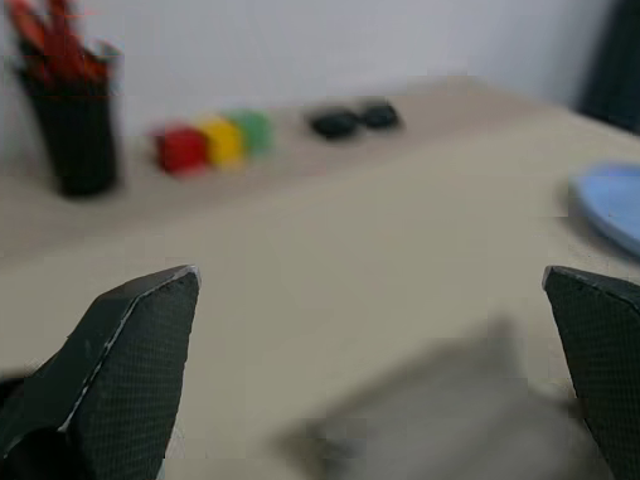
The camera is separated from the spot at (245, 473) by 0.248 m.
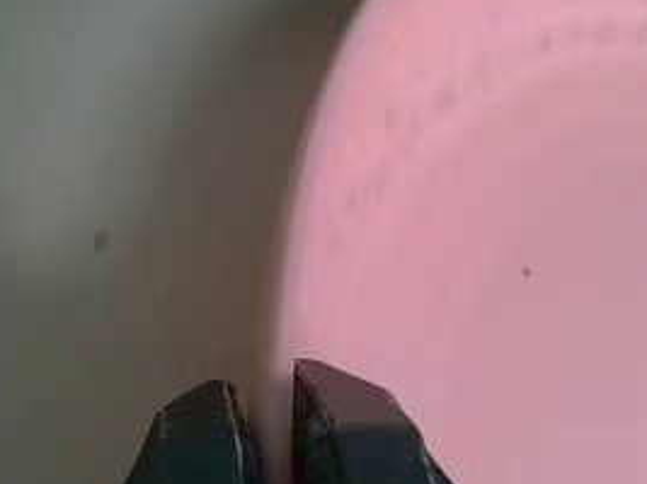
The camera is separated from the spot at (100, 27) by 0.140 m.
